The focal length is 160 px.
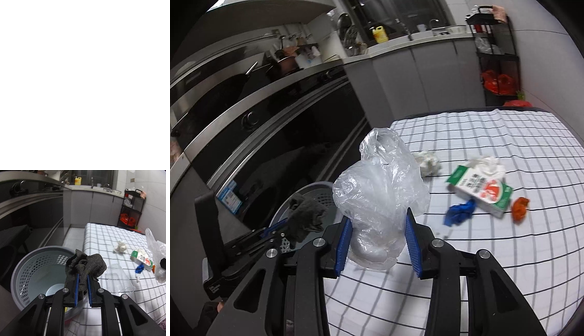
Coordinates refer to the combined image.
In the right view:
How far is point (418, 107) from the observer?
131.6cm

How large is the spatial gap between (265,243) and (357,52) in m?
1.860

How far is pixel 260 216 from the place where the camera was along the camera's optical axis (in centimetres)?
37.4

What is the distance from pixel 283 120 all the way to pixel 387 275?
1.818 ft

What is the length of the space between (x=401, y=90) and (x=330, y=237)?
142.6cm

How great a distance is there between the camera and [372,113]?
106.3 centimetres

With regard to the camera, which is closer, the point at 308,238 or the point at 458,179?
the point at 308,238

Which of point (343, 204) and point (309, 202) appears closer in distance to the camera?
point (343, 204)

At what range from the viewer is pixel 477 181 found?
0.781 feet

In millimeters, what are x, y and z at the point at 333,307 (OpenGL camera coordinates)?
(-72, -211, -184)

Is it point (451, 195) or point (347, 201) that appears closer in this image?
point (347, 201)

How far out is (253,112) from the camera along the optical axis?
0.325 meters

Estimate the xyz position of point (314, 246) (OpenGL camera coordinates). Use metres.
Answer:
(-0.033, -0.037, -0.073)

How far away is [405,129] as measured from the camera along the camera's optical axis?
0.522 metres

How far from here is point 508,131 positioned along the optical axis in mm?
320

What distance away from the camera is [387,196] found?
11.8 cm

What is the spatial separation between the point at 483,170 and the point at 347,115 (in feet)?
2.425

